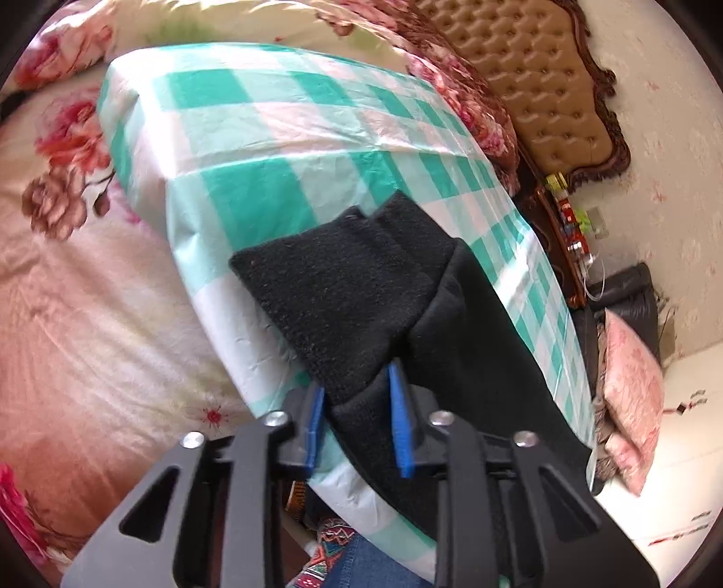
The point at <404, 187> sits 229 millimeters from the camera.
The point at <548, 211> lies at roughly 891 millimeters from the camera.
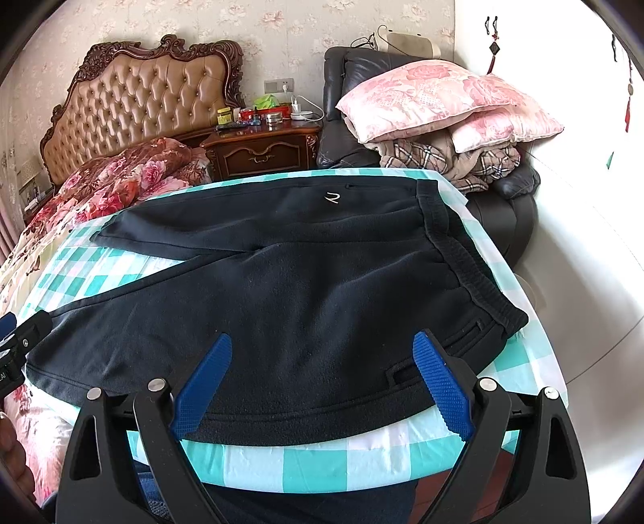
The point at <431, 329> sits 235 millimeters from the camera.
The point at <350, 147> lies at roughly 732 millimeters from the camera.
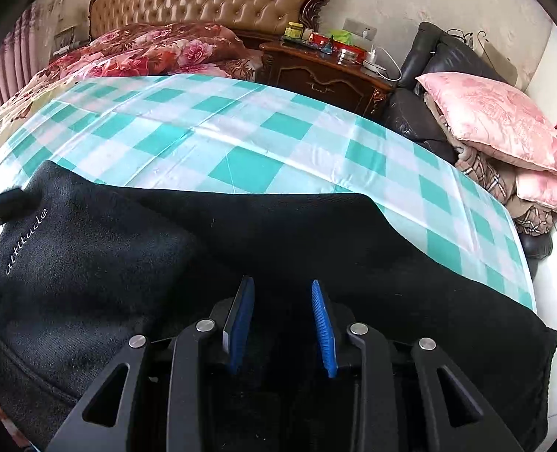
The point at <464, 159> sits 436 millimeters from the camera.
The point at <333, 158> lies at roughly 251 millimeters from the camera.
